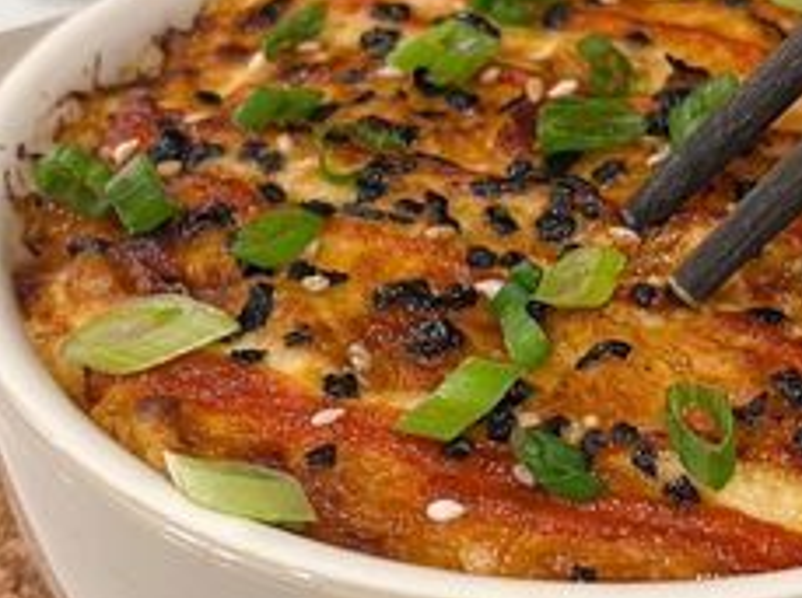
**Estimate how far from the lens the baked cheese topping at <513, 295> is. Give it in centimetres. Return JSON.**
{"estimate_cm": 45.5}

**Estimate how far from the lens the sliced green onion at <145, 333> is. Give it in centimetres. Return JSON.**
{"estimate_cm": 45.2}

